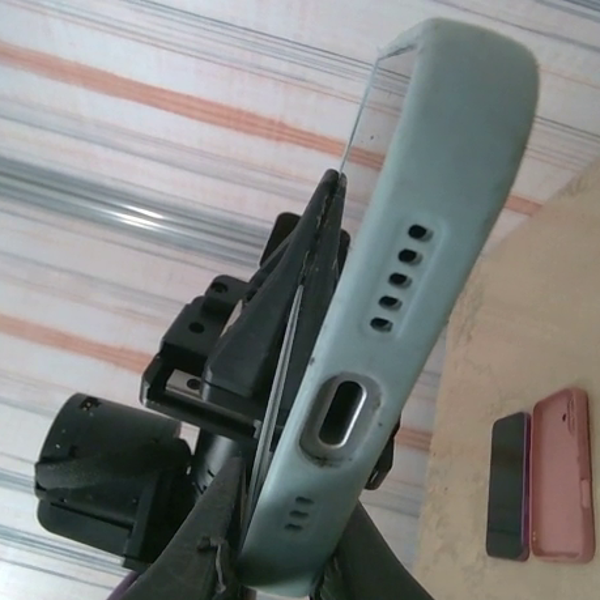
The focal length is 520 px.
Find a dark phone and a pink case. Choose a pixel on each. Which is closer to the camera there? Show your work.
Dark phone: at (506, 541), depth ≈ 51.3 cm
Pink case: at (561, 528), depth ≈ 44.3 cm
Depths: 44.3 < 51.3
Closer: pink case
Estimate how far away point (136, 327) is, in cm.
87.1
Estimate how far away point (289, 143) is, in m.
0.67
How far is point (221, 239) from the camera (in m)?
0.91
